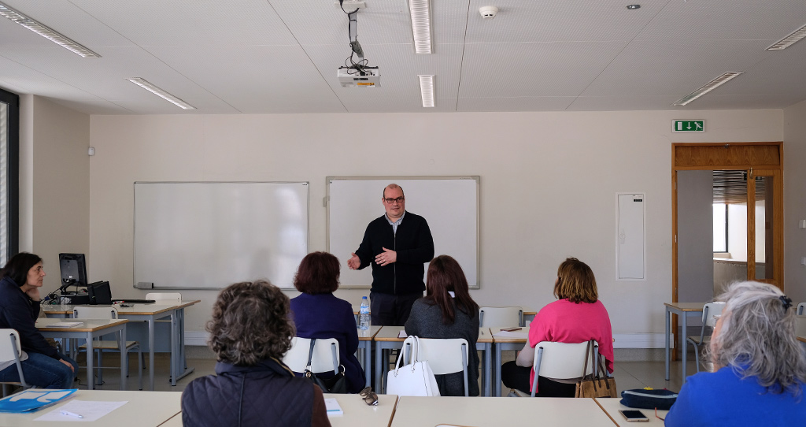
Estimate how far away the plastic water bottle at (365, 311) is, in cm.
409.8
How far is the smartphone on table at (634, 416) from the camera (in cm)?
208.2
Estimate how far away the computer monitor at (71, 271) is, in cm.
557.8
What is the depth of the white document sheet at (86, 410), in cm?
220.5
